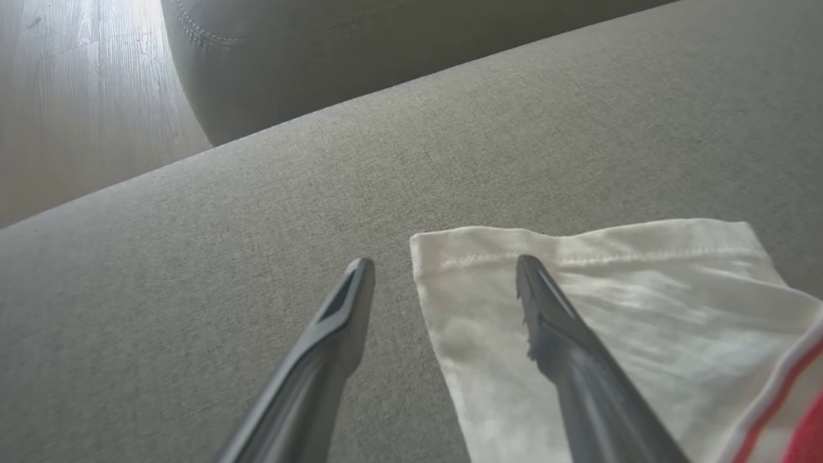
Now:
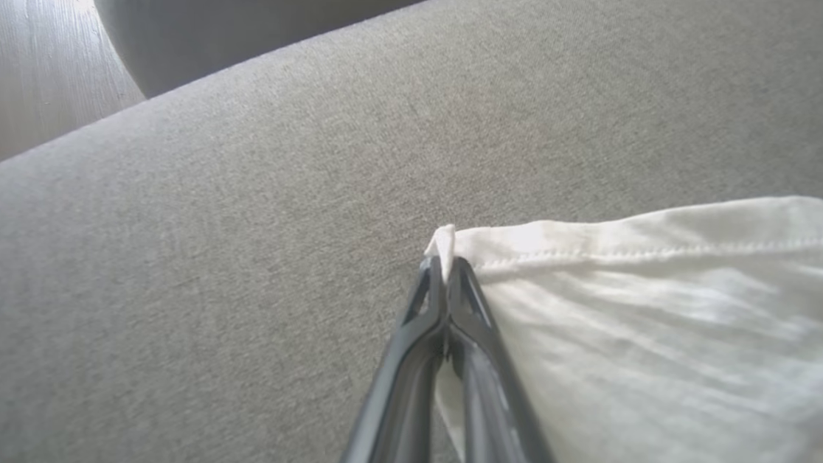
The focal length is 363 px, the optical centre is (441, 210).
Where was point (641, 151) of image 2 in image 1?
[595, 187]
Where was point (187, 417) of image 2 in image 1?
[259, 366]
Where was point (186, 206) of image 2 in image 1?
[262, 221]
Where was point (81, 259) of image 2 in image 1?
[184, 257]
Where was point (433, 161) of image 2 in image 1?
[440, 192]
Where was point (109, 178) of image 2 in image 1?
[204, 200]
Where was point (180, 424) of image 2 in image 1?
[254, 370]
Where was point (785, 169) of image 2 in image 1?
[708, 200]
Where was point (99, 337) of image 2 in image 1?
[197, 310]
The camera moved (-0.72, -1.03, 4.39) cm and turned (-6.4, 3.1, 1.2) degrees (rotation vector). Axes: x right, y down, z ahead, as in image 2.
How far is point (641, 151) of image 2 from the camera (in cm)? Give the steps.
Same point in image 1: (595, 187)
Lens distortion: small
With the camera's turn undone = (595, 187) rotated by (6.4, -3.1, -1.2) degrees = (573, 144)
Shift in x = 573 - 641 = -68 px
Pixels from centre = 573 - 441 = 132 px
Depth = (focal length * move right - pixels from centre * move ahead) / shift = (363 * (-0.72) - 132 * 4.39) / (-68) = (-261.36 - 579.48) / (-68) = -840.84 / (-68) = 12.4 cm
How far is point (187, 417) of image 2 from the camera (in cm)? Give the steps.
Same point in image 1: (259, 366)
Lens distortion: too large to triangulate
Depth ~ 9.5 cm
